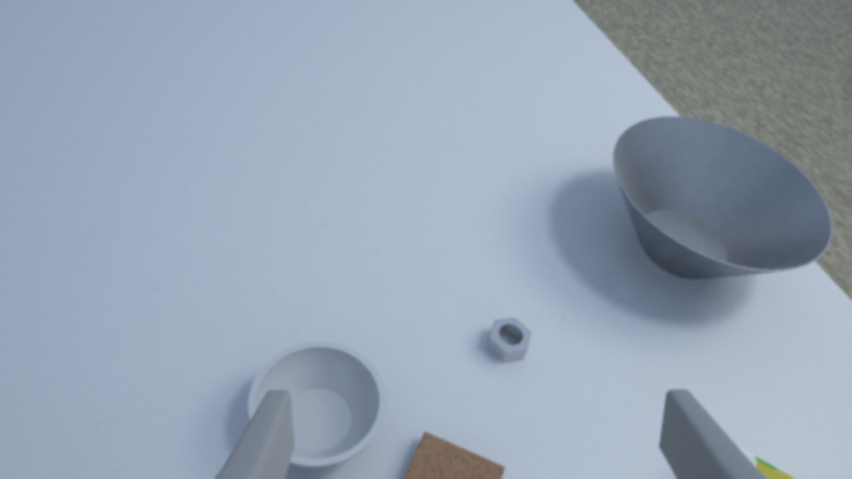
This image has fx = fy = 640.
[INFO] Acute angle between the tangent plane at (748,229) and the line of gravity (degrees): 35
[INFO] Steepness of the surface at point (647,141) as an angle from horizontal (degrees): 56
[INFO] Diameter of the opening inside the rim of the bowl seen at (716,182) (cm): 20
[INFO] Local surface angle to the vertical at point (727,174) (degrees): 35
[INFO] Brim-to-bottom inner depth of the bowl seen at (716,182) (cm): 8
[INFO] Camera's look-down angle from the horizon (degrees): 47
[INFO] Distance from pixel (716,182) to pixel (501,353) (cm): 32
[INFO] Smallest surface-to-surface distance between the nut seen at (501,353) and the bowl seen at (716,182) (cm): 14
